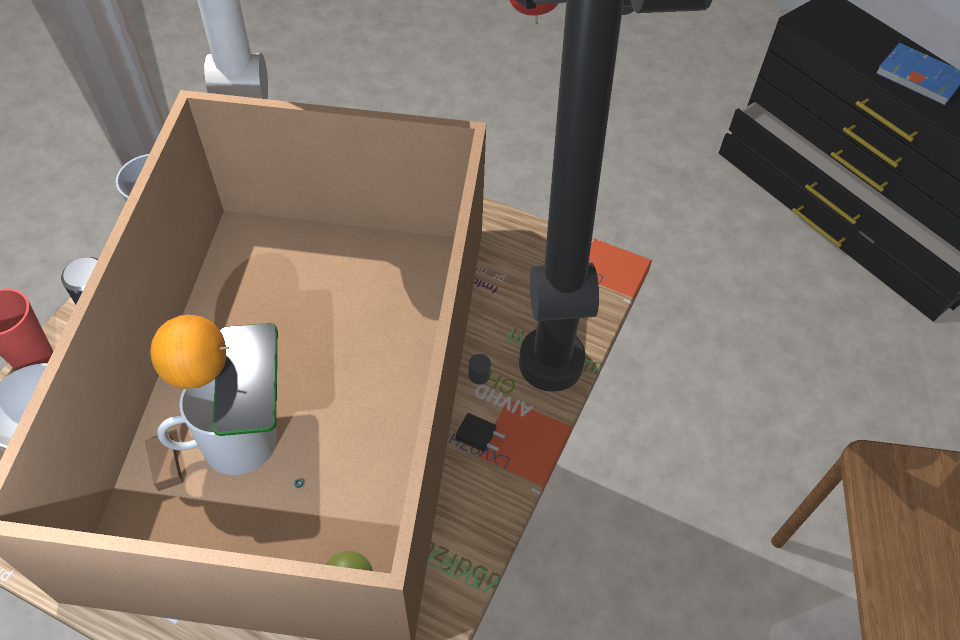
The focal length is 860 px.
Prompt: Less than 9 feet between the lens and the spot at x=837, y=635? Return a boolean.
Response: True

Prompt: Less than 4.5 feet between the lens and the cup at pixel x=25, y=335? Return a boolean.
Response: True

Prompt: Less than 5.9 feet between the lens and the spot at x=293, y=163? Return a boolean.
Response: True

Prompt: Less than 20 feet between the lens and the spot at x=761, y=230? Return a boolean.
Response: True

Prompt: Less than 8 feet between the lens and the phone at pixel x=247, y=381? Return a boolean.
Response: True

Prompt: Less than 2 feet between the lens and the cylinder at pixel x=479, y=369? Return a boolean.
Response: False

